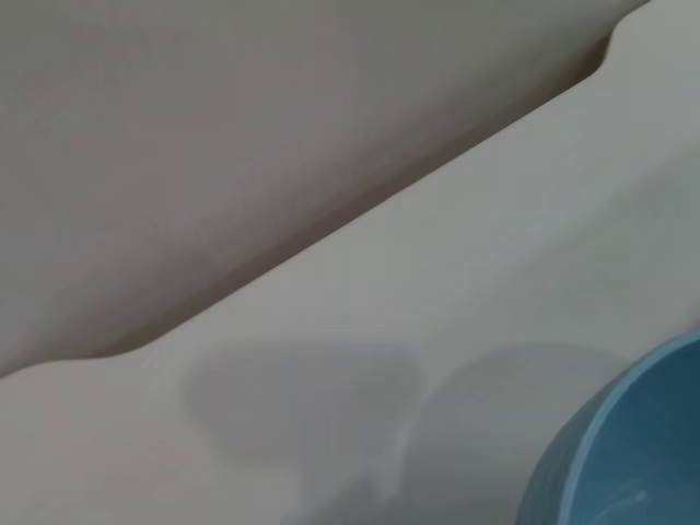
- the point at (299,483) or the point at (106,33) nearer to camera
- the point at (106,33)
